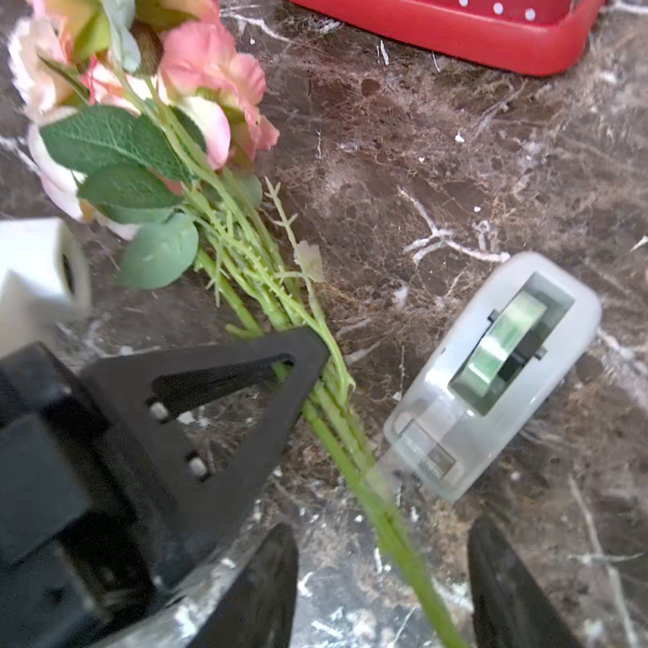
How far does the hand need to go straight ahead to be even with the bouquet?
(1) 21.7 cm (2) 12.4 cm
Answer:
2
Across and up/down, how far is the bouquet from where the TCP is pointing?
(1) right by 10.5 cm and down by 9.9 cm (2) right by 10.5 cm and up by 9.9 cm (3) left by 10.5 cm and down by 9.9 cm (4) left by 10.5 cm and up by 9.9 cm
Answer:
4
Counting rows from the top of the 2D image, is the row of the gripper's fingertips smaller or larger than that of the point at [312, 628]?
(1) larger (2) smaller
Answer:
2
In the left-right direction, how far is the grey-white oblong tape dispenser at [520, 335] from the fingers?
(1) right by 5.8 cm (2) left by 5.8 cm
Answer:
1
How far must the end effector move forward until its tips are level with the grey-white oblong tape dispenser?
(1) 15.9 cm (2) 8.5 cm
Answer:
2
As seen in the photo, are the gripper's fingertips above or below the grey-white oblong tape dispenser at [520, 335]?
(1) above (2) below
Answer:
2
